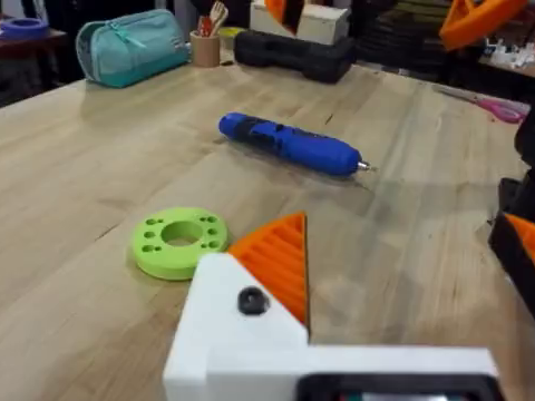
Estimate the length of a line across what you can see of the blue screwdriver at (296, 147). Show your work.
Physical size ~ 4.4 cm
Opposite edges: (293, 160), (301, 129)
Size in pixels = sqrt((301 - 293)**2 + (160 - 129)**2) = 32 px
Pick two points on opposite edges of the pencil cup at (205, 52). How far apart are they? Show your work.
Physical size ~ 5.7 cm
Opposite edges: (205, 37), (205, 67)
Size in pixels = 67 - 37 = 30 px
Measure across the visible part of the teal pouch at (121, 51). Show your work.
Physical size ~ 20.3 cm
Opposite edges: (79, 60), (183, 39)
Size in pixels = sqrt((183 - 79)**2 + (60 - 39)**2) = 106 px
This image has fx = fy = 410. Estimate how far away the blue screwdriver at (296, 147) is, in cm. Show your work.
Depth = focal length * physical size / size in pixels = 410 * 4.4 / 32 = 56.4 cm
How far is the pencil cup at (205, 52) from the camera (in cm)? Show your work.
Depth = focal length * physical size / size in pixels = 410 * 5.7 / 30 = 77.9 cm
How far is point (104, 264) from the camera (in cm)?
37.2
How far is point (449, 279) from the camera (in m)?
0.405
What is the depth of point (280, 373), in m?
0.099
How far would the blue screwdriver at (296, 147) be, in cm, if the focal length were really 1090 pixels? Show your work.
Depth = focal length * physical size / size in pixels = 1090 * 4.4 / 32 = 149.9 cm
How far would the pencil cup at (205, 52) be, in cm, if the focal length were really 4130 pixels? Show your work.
Depth = focal length * physical size / size in pixels = 4130 * 5.7 / 30 = 784.7 cm
